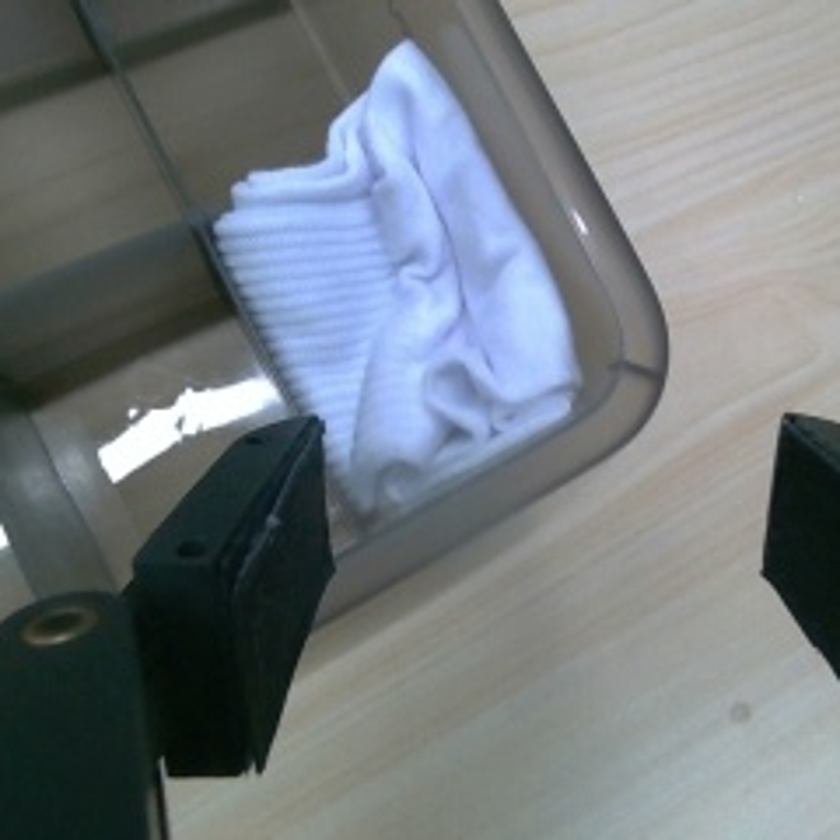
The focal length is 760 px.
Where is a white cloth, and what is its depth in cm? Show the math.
Pixel: (379, 253)
Opposite edges: (266, 349), (515, 214)
Apparent size = √((515 - 266)² + (349 - 214)²) = 283 px
Real size ≈ 5.9 cm
Distance from the camera = focal length · real size / apparent size = 760 · 5.9 / 283 = 15.8 cm
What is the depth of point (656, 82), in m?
0.243
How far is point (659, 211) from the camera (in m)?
0.237
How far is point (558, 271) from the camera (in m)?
0.150
